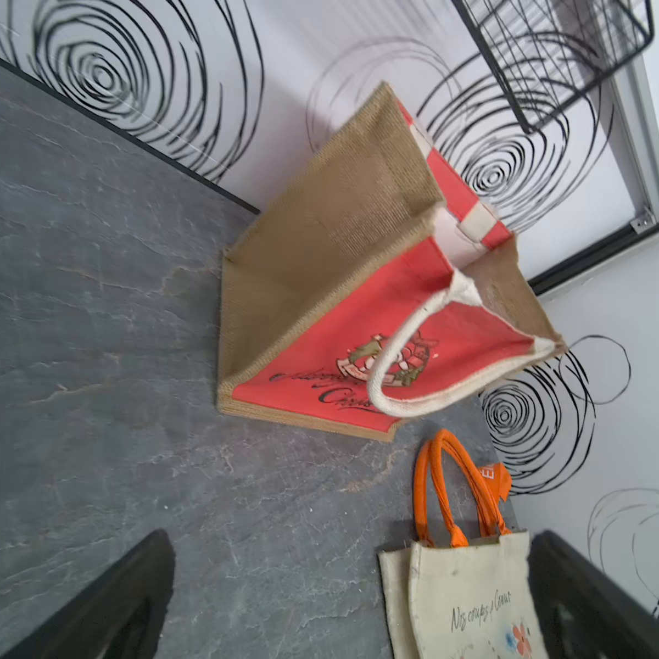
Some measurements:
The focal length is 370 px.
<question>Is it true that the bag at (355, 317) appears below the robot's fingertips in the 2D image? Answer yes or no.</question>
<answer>No.</answer>
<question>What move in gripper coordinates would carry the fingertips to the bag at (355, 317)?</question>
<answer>Right by 0.001m; down by 0.030m; forward by 0.197m.</answer>
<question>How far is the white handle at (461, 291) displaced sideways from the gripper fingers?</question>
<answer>Right by 0.069m.</answer>
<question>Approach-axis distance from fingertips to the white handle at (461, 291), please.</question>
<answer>About 0.160m.</answer>
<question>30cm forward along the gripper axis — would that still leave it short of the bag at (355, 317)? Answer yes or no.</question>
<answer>No.</answer>
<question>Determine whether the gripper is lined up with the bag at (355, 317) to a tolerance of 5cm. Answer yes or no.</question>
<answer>Yes.</answer>
